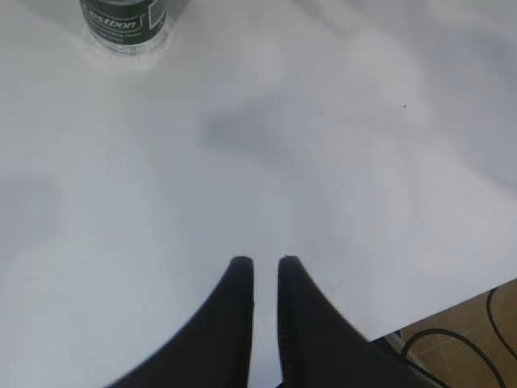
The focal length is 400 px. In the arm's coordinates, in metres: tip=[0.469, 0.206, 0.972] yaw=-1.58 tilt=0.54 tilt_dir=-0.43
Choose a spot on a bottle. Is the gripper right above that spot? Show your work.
Bottle: pixel (132, 27)
Spot straight below the gripper: (202, 251)
Error right in the image: about -0.056 m
Error up in the image: about 0.151 m
Image right, in the arm's axes = (cos(yaw), sin(yaw)) = (cos(-1.58), sin(-1.58)) = (-0.009, -1.000)
Image up, in the arm's axes = (-sin(yaw), cos(yaw)) = (1.000, -0.009)
Move = error right * image right + error up * image up = -0.056 * (-0.009, -1.000) + 0.151 * (1.000, -0.009) = (0.152, 0.055) m
Goal = tip + move = (0.469, 0.206) + (0.152, 0.055) = (0.621, 0.261) m
Distance to move = sqrt(0.152^2 + 0.055^2) = 0.162 m
Lined up (within 0.02 m)? 0.162 >= 0.02, so no
